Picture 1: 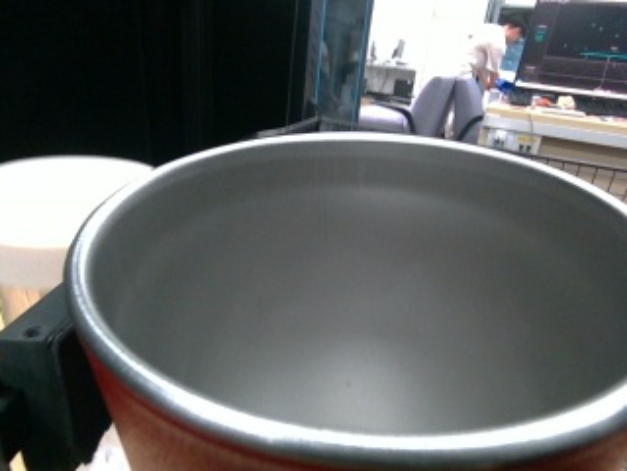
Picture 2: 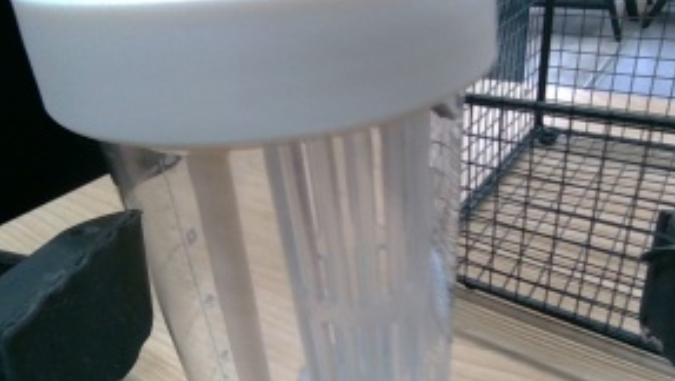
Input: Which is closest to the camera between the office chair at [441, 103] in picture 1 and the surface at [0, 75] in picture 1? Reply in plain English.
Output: The surface at [0, 75] in picture 1 is the nearer one.
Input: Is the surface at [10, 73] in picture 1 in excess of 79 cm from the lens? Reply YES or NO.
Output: YES
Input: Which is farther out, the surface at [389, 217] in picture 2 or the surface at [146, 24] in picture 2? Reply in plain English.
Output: The surface at [389, 217] in picture 2, it's more distant.
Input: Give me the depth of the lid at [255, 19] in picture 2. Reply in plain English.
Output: About 6.1 cm from the camera.
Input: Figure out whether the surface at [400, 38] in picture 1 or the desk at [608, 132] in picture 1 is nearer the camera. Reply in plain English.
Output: Closer: the desk at [608, 132] in picture 1
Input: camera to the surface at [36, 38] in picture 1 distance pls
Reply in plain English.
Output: It's roughly 106.1 cm from the lens.
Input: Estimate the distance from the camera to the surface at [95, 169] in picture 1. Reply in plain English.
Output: That's 19.3 cm.
